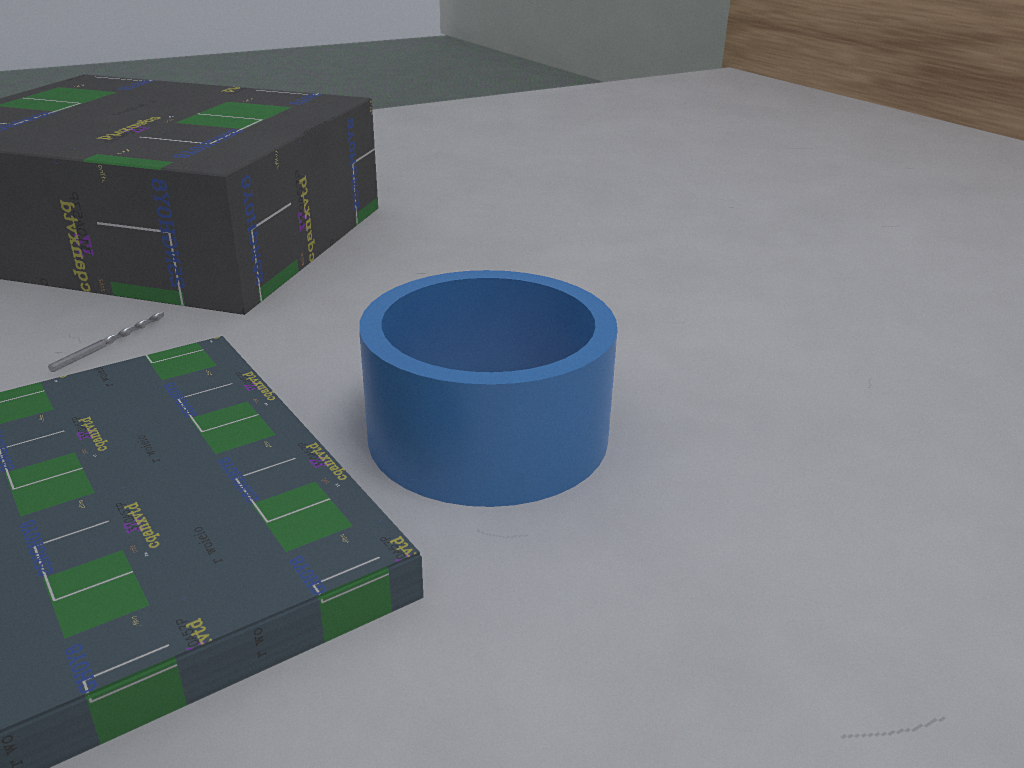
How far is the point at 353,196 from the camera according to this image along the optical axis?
52.7 cm

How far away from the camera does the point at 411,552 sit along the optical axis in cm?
25.9

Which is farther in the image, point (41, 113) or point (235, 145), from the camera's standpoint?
point (41, 113)

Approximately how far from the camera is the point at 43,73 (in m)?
4.074

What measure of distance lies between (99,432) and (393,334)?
4.23 inches

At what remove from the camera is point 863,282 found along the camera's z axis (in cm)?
47.7

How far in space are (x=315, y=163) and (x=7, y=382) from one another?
0.615 ft

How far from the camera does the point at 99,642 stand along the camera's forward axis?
0.746 feet

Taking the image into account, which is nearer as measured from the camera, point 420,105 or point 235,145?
point 235,145

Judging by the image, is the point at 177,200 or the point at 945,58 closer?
the point at 177,200

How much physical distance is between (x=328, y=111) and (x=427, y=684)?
0.358 m

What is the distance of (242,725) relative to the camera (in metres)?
0.227

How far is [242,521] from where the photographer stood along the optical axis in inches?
10.62

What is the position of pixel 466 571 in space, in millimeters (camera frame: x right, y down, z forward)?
(-14, 58, 277)

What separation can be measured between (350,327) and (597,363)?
6.38 inches

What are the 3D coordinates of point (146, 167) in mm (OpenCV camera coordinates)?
(-165, -98, 405)

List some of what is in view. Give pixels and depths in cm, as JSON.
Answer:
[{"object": "box", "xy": [178, 187], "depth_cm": 40.6}]

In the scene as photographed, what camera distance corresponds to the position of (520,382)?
0.927 feet
